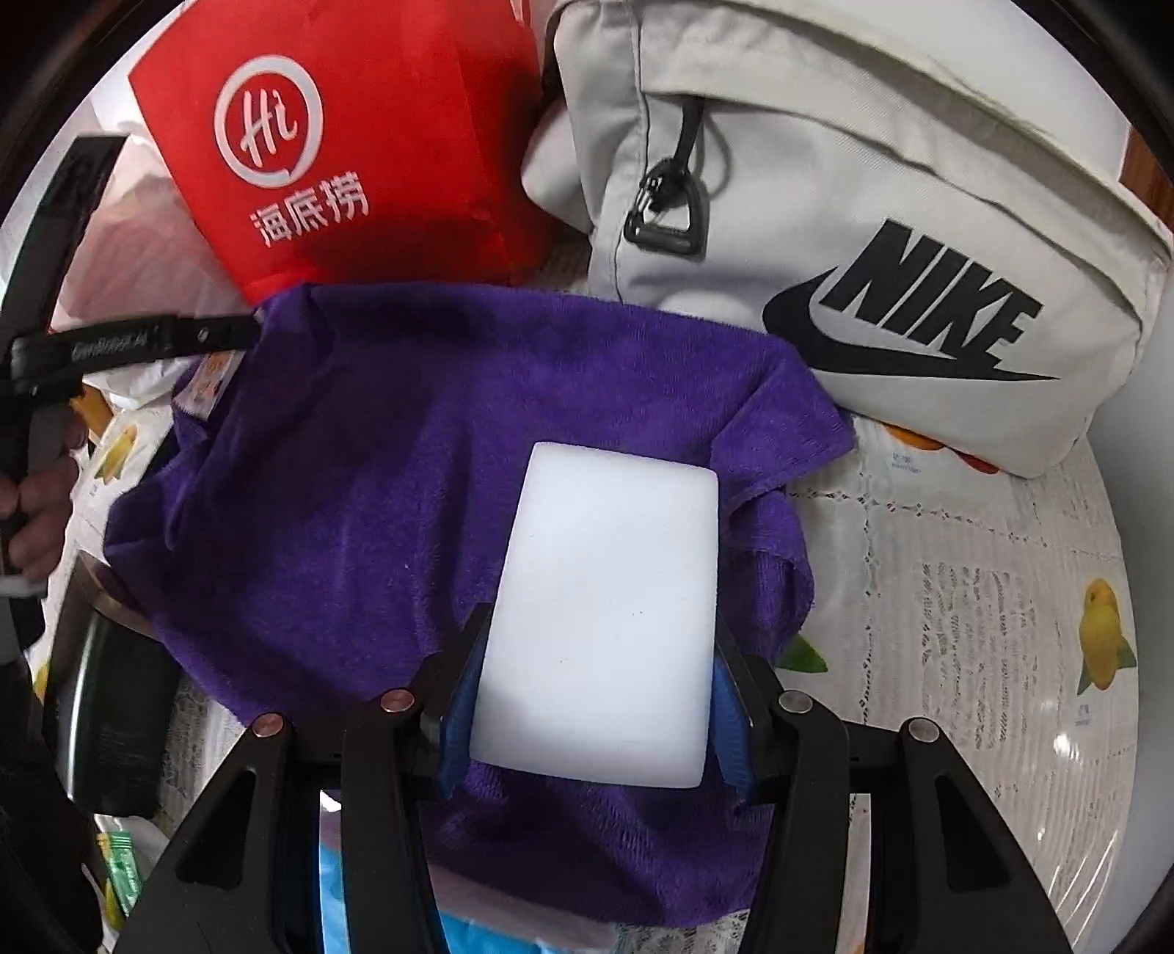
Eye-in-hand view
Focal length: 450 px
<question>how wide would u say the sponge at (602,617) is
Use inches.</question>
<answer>2.0</answer>
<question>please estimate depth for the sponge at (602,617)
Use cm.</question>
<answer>9.8</answer>
